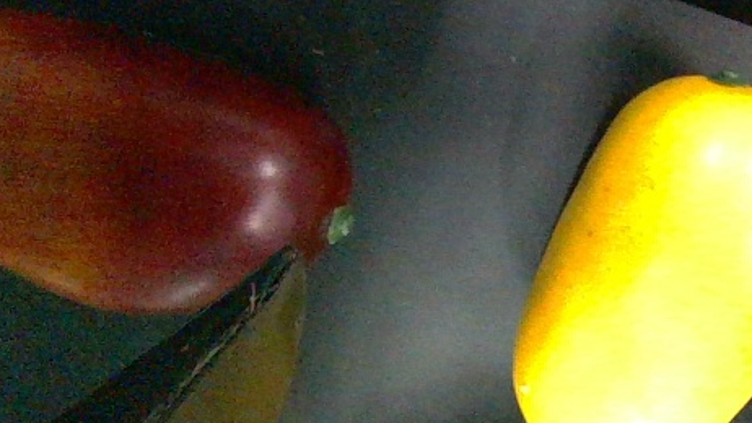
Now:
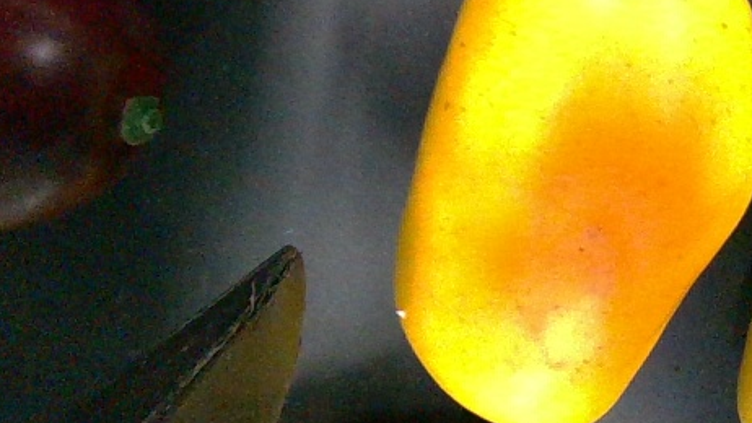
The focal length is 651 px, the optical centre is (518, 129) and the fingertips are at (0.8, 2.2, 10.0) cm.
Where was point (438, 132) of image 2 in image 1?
[576, 252]
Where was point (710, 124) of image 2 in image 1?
out of view
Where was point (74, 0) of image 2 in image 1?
[291, 126]
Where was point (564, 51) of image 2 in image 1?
[685, 202]
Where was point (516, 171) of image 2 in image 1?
[636, 288]
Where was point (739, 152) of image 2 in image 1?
out of view
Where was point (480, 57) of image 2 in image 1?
[619, 201]
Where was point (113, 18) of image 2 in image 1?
[315, 138]
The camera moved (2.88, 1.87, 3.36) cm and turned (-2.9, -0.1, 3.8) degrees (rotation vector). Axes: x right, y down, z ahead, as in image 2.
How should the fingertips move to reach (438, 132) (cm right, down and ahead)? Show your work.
In image 1: (576, 252)
Lens distortion: small
With the camera's turn undone = (576, 252) rotated by (2.9, 0.1, -3.8) degrees = (584, 214)
Disparity in x = 584 - 438 = 146 px
Pixels from centre = 584 - 518 = 66 px
Depth = (focal length × move right - pixels from centre × move ahead) / disparity = (651 × 2.88 - 66 × 3.36) / 146 = (1874.88 - 221.76) / 146 = 1653.12 / 146 = 11.3 cm
Right of the camera = (x - centre x) × depth / focal length = (438 - 518) × 11.3 / 651 = -1.4 cm
Down from the camera = (y - centre y) × depth / focal length = (132 - 129) × 11.3 / 651 = 0.1 cm
From the fingertips = (right, down, depth) - fingertips = (-1.4, 0.1, 11.3) - (0.8, 2.2, 10.0) = (-2.2, -2.1, 1.3) cm
If I closed now, would that point be between the fingertips? no
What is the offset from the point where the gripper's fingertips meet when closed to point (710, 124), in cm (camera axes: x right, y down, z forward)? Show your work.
In image 1: out of view, so can't triangulate
Estimated depth ≈ 10.8 cm
Right of the camera = (x - centre x) × depth / focal length = (710 - 518) × 10.8 / 651 = 3.2 cm
Down from the camera = (y - centre y) × depth / focal length = (124 - 129) × 10.8 / 651 = -0.1 cm
From the fingertips = (right, down, depth) - fingertips = (3.2, -0.1, 10.8) - (0.8, 2.2, 10.0) = (2.4, -2.3, 0.8) cm
If I closed now, would that point be between the fingertips? no
